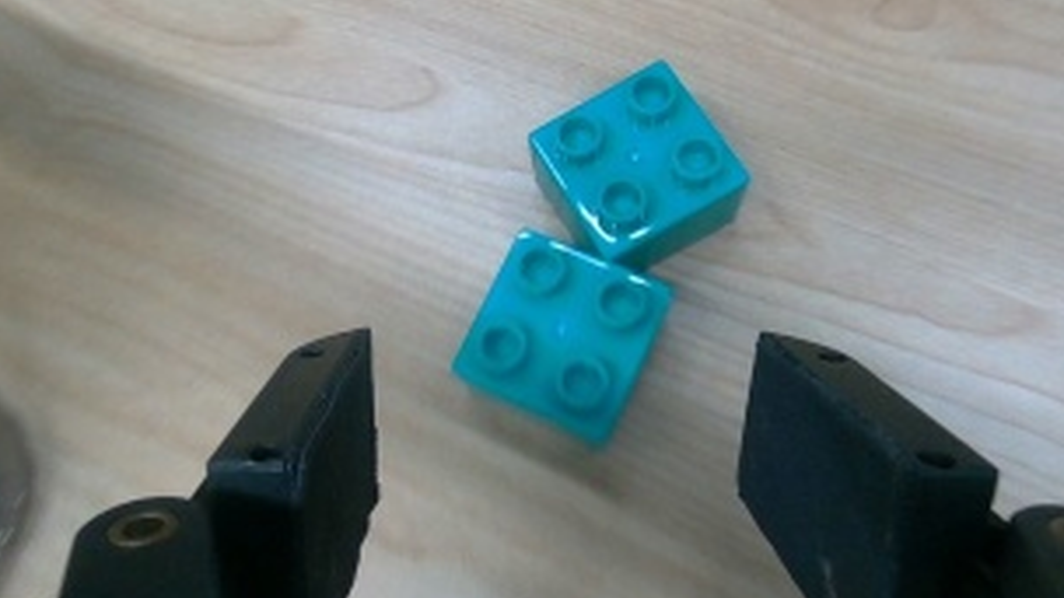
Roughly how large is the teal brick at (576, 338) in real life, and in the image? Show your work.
Physical size ≈ 3.1 cm
Edges: (487, 295), (638, 368)
Size in pixels = √((638 − 487)² + (368 − 295)²) = 168 px
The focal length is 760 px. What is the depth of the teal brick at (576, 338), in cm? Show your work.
Depth = focal length × physical size ÷ size in pixels = 760 × 3.1 ÷ 168 = 14.0 cm
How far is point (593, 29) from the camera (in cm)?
17.6
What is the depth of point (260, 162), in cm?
18.2
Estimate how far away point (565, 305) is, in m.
0.14
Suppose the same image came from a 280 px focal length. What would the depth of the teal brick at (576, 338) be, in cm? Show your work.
Depth = focal length × physical size ÷ size in pixels = 280 × 3.1 ÷ 168 = 5.2 cm
